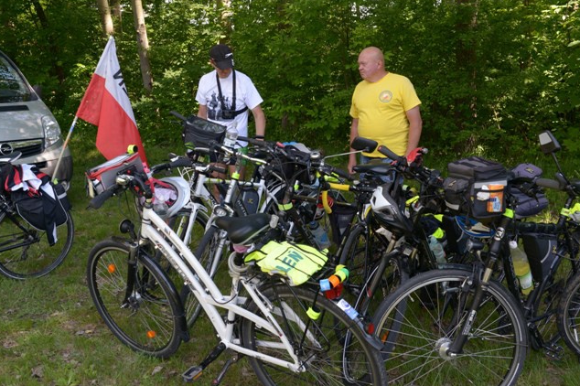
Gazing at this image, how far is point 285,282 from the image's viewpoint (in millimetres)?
2438

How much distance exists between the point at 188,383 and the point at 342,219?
5.21 feet

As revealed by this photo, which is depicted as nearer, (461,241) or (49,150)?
(461,241)

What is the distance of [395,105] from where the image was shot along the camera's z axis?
4197 millimetres

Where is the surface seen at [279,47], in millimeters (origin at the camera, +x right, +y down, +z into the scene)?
(-141, -1958, 6705)

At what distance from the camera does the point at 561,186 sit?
2696 mm

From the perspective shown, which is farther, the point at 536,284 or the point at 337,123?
the point at 337,123

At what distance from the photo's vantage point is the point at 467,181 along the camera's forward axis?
2.48 meters

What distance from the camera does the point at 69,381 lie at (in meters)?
3.12

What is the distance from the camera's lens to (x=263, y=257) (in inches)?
94.4

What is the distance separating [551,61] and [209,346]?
19.5 ft

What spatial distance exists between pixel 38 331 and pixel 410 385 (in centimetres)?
266

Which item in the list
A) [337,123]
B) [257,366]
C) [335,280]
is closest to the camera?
[335,280]

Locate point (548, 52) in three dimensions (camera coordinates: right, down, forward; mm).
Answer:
(3440, -1869, 6644)

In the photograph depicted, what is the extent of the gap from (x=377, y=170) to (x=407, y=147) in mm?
1427

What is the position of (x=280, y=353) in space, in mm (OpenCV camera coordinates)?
(-50, 833, 2595)

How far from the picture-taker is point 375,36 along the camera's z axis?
6.59 meters

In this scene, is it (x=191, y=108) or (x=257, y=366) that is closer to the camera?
(x=257, y=366)

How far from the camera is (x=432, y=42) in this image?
670cm

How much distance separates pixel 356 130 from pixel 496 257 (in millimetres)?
2397

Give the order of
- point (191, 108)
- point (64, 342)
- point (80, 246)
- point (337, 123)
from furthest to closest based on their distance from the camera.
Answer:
point (191, 108)
point (337, 123)
point (80, 246)
point (64, 342)

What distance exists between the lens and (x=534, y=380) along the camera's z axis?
2.90 metres

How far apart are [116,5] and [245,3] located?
5441 millimetres
